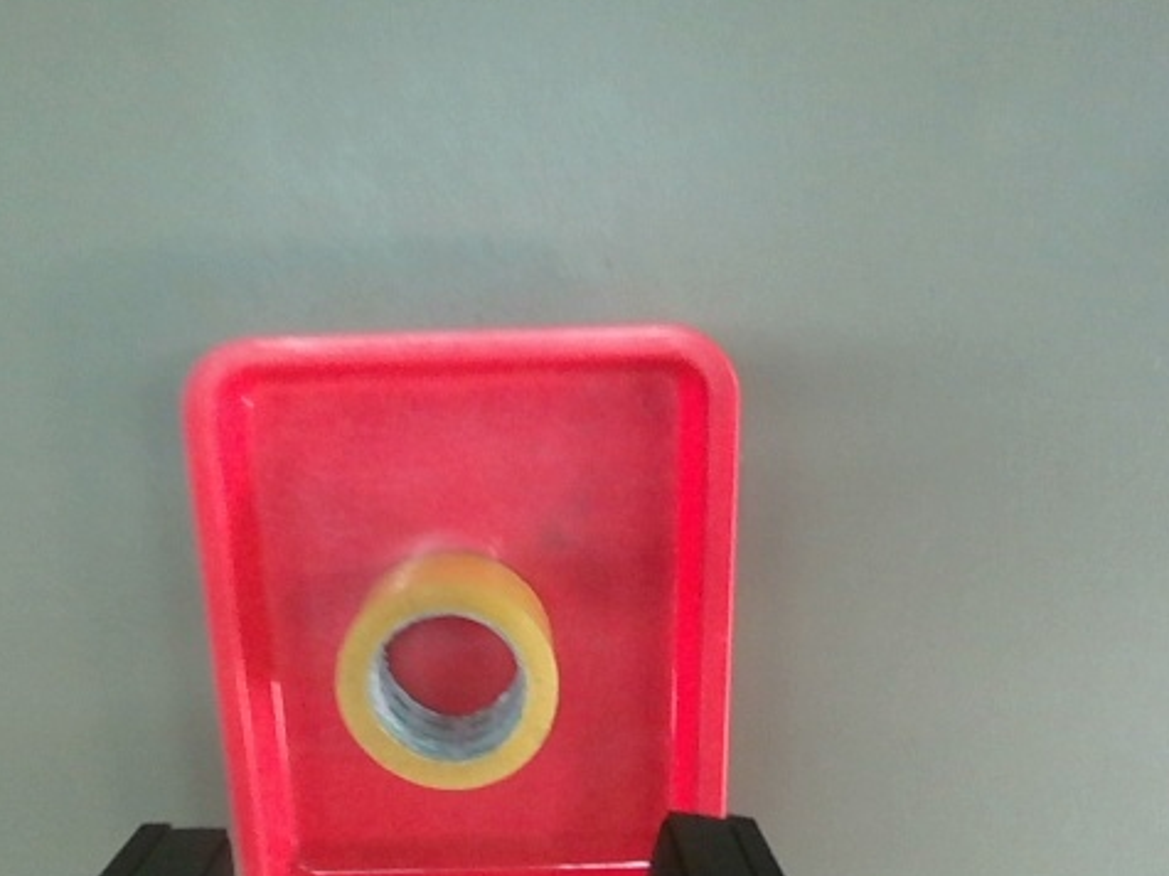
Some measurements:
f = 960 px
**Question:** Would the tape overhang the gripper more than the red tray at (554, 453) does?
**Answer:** no

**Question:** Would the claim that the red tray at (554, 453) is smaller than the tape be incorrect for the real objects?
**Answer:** yes

